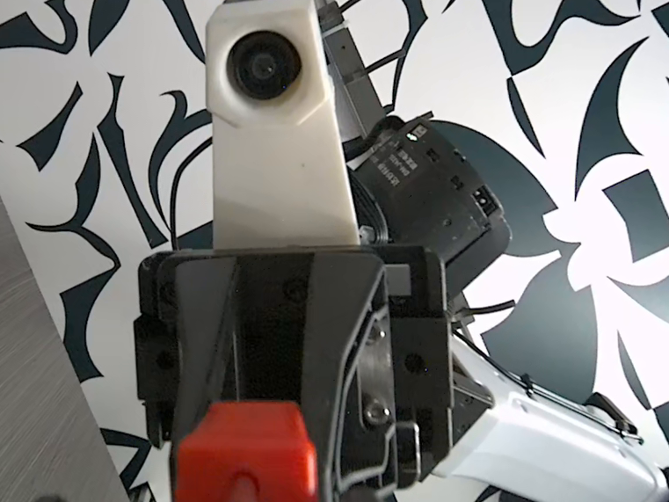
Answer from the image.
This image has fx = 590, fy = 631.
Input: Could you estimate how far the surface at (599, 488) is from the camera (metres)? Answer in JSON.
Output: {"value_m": 0.404}
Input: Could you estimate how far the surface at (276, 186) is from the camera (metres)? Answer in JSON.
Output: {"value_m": 0.191}
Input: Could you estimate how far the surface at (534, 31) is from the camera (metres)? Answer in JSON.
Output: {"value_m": 0.786}
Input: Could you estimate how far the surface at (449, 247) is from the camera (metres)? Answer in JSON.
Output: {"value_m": 0.272}
